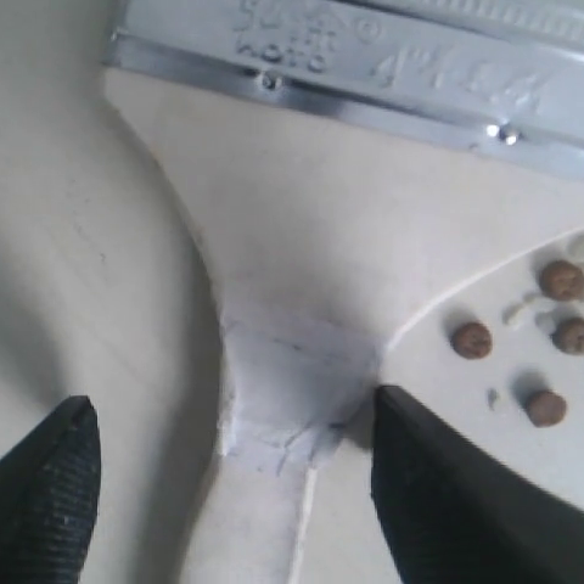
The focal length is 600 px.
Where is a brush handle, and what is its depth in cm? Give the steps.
Pixel: (252, 522)
Opposite edges: (198, 516), (303, 536)
Apparent size = sqrt((303 - 198)^2 + (536 - 516)^2) = 107 px
Actual size ≈ 2.1 cm
Depth = focal length * actual size / apparent size = 600 * 2.1 / 107 = 11.8 cm
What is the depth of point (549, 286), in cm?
11.5
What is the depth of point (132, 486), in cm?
13.3
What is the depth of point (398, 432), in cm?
10.2
